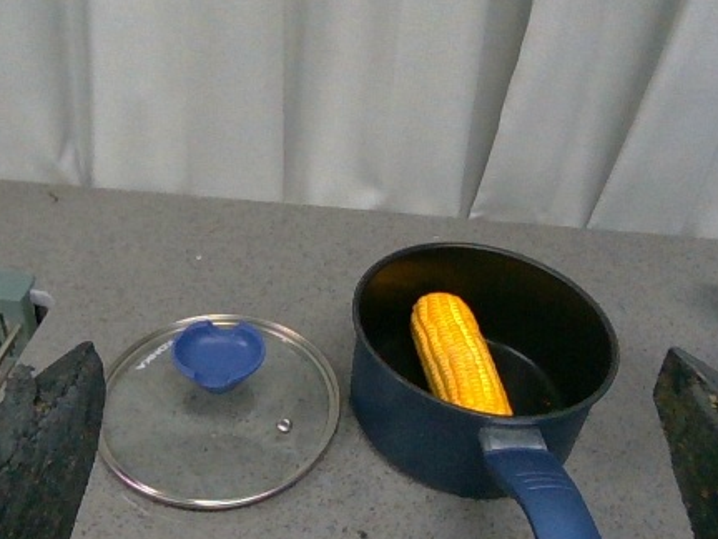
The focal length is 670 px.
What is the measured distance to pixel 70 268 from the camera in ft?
1.913

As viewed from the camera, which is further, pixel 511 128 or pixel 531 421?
pixel 511 128

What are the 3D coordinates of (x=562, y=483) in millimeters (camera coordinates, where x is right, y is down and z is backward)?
(98, 103, -330)

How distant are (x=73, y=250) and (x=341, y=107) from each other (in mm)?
292

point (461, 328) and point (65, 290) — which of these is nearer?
point (461, 328)

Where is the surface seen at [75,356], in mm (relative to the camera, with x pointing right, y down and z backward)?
(-40, 12, -91)

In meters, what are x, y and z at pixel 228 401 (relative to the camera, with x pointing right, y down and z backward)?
(-0.094, 0.094, -0.473)

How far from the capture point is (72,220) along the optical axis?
643 millimetres

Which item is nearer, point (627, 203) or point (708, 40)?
point (708, 40)

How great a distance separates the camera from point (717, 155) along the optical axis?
684mm

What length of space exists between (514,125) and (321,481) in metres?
0.389

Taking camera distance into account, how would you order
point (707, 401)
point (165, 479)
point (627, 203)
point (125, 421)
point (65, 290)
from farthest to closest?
point (627, 203), point (65, 290), point (125, 421), point (165, 479), point (707, 401)

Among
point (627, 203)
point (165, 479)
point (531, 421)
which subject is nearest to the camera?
point (531, 421)

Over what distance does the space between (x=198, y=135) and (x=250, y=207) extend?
0.299ft

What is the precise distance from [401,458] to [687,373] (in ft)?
1.160

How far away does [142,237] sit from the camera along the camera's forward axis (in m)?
0.632

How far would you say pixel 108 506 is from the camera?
39.6 cm

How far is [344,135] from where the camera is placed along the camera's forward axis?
669 mm

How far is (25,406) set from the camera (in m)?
0.078

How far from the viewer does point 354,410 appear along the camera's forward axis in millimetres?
473

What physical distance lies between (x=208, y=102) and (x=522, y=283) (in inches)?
13.57

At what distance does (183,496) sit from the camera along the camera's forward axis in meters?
0.406

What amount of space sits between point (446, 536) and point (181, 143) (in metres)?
0.457
